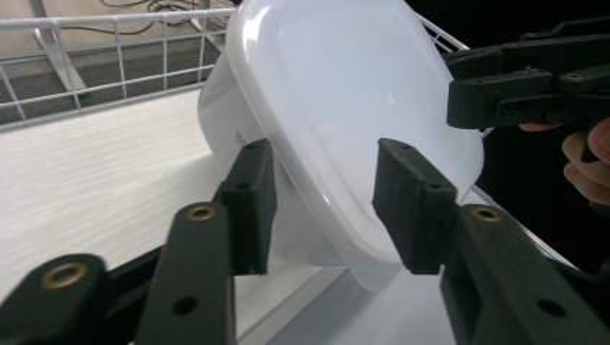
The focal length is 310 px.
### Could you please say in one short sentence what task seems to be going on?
A white container is being tilted or moved at the edge of a white surface.

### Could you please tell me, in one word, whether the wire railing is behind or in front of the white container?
Behind

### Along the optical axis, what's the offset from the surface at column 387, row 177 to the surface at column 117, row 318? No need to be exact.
Around -4 centimeters

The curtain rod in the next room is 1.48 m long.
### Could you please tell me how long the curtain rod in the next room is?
1.48 m long

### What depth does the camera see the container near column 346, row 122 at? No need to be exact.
Around 17 centimeters

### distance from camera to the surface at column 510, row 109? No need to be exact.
Around 14 centimeters

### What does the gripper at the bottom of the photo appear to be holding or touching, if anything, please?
Nothing clearly; its jaws are open near the white container

